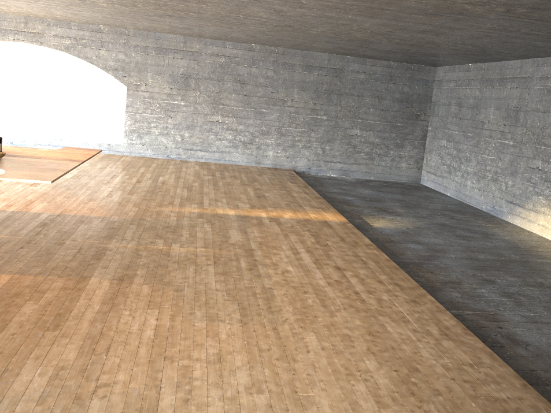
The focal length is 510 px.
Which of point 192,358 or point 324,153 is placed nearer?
point 192,358

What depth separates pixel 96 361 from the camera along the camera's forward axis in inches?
113

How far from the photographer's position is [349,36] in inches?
290

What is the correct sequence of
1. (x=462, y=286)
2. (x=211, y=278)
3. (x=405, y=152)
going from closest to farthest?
(x=211, y=278) → (x=462, y=286) → (x=405, y=152)

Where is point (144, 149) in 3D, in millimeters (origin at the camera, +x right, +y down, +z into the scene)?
(-2679, -1158, 10395)

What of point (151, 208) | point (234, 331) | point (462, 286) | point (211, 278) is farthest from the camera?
point (151, 208)

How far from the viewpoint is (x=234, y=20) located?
7.04m

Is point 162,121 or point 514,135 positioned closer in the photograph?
point 514,135

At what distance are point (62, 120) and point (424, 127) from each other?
303 inches

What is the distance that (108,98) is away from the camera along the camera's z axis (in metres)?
10.4

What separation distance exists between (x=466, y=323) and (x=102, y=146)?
27.0 ft

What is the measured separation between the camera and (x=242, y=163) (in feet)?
35.2

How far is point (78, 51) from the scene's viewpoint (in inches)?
385

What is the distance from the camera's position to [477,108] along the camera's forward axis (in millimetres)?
9185

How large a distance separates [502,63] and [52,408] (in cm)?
846

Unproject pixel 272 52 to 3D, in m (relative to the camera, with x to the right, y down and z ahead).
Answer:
(-0.07, -3.17, 10.30)

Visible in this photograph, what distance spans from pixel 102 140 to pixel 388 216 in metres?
6.21

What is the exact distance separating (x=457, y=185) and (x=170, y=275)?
7186 mm

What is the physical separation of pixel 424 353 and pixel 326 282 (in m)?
1.22

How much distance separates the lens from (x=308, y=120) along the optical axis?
35.2 ft

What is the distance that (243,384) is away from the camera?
2.78 metres

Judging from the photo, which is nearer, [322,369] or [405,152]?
[322,369]

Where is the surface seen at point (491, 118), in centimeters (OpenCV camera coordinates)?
(377, -153, 876)
